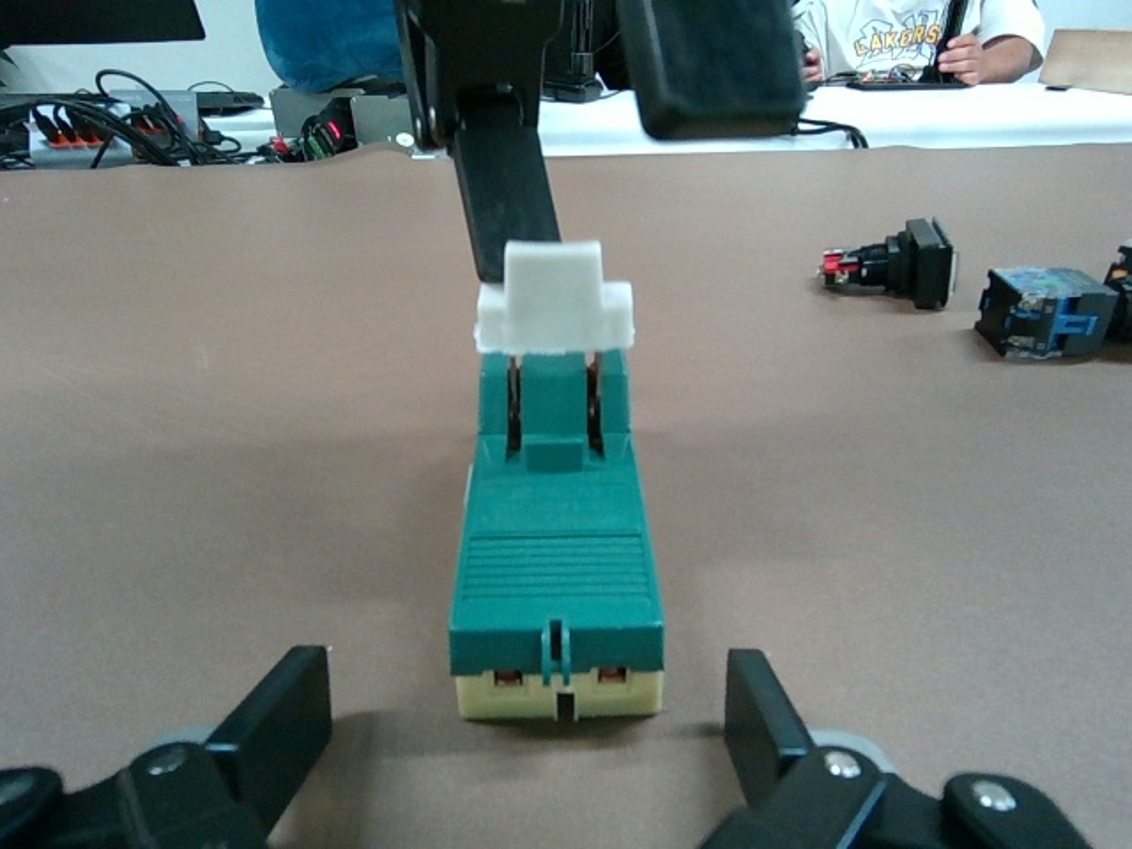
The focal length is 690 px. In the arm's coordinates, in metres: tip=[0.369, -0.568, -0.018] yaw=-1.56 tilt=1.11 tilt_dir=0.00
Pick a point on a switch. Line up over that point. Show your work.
Switch: pixel (558, 566)
Where the gripper would land: (528, 691)
Gap right in the picture ≈ 0.008 m
Gap up in the picture ≈ 0.002 m
Picture right, in the arm's axes = (cos(yaw), sin(yaw)) = (cos(-1.56), sin(-1.56)) = (0.011, -1.000)
Picture up, in the arm's axes = (-sin(yaw), cos(yaw)) = (1.000, 0.011)
Move = gap right · picture right + gap up · picture up = 0.008 · (0.011, -1.000) + 0.002 · (1.000, 0.011) = (0.002, -0.008) m
New position = tip + move = (0.369, -0.568) + (0.002, -0.008) = (0.371, -0.576) m
Length of the move = √(0.002² + (-0.008)²) = 0.008 m
Already lined up (within 0.02 m)? 0.008 < 0.02, so yes
